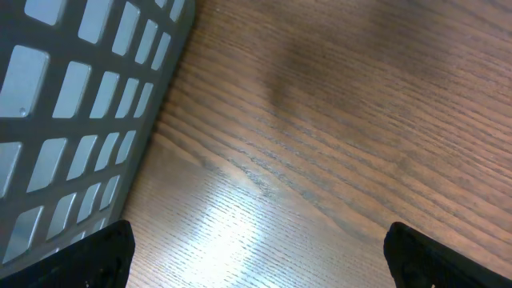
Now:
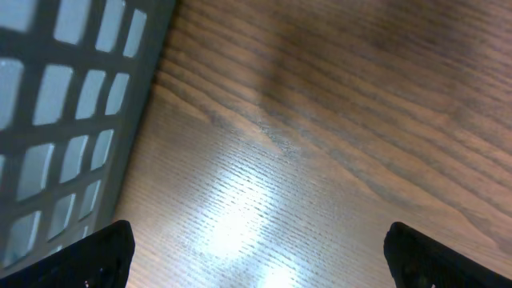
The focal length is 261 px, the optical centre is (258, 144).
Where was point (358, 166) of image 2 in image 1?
[325, 204]
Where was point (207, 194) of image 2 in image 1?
[197, 228]
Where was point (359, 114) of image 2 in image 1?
[326, 162]
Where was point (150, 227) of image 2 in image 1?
[143, 258]
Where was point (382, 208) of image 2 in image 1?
[347, 241]
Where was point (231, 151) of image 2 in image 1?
[219, 191]
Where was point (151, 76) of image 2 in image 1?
[152, 125]
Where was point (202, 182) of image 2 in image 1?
[193, 217]
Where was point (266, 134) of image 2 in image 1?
[248, 177]
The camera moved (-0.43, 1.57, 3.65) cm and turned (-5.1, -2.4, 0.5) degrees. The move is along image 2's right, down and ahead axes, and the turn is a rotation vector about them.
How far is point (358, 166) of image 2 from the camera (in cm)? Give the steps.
Match in image 1: (325, 204)
Lens distortion: small
Without the rotation = (325, 204) rotated by (5.1, 2.4, -0.5) degrees = (336, 180)
Disparity in x = 336 - 358 = -22 px
Pixels from centre = 336 - 258 = 78 px
Depth = (focal length * move right - pixels from centre * move ahead) / disparity = (261 * (-0.43) - 78 * 3.65) / (-22) = (-112.23 - 284.7) / (-22) = -396.93 / (-22) = 18.0 cm
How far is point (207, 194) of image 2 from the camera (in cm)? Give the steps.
Match in image 1: (197, 228)
Lens distortion: small
Without the rotation = (197, 228) rotated by (5.1, 2.4, -0.5) degrees = (210, 203)
Disparity in y = 203 - 194 = 9 px, too small to triangulate
Estimated depth ~ 21.1 cm
